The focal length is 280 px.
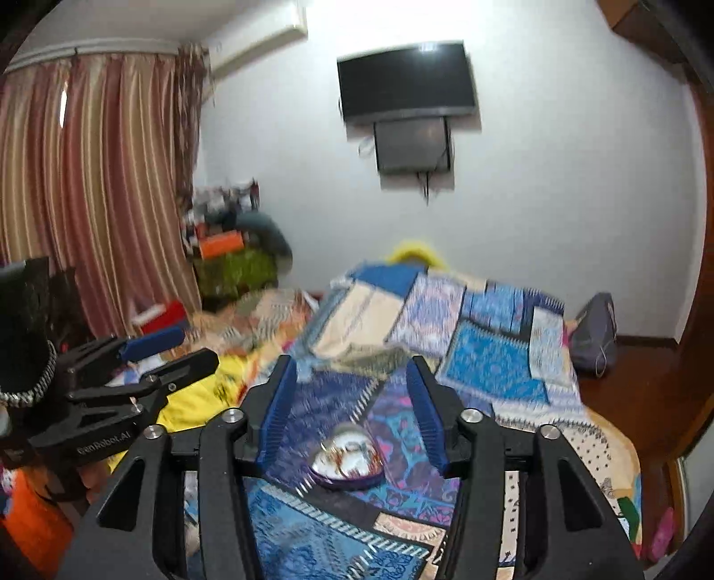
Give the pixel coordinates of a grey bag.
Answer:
(596, 330)

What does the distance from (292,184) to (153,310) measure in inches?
46.46

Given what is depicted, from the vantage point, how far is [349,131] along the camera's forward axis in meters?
1.43

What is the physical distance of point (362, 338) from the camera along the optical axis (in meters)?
0.73

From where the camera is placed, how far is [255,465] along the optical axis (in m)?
0.06

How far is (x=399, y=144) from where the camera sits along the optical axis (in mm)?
1279

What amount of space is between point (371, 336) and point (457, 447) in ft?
2.21

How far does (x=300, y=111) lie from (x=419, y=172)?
878 mm

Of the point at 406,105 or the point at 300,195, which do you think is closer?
the point at 406,105

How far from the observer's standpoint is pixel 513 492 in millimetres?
249

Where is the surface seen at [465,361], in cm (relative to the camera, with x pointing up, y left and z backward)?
(-16.1, -28.8, -62.0)

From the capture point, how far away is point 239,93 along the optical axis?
1.57 metres

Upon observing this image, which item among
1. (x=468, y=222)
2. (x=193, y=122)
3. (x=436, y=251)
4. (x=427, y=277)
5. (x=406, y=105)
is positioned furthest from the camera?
(x=193, y=122)

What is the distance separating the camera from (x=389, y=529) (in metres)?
0.24

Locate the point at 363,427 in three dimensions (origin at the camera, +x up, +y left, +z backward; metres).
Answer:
(-0.205, -0.024, -0.395)

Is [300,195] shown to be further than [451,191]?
Yes

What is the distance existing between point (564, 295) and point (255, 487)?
1.72m

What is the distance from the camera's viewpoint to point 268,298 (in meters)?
1.30
